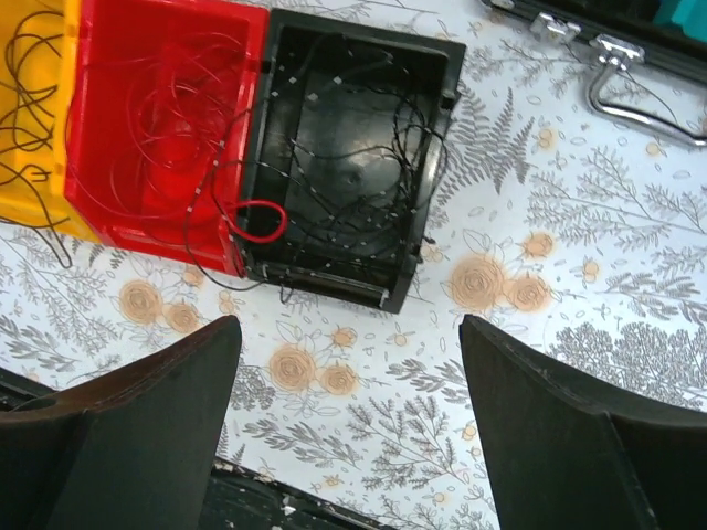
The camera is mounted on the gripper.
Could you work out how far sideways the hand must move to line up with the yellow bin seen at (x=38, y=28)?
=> Left 25.4 cm
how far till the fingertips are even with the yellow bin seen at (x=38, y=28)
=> Around 28.9 cm
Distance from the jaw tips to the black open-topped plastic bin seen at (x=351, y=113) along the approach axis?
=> Around 22.6 cm
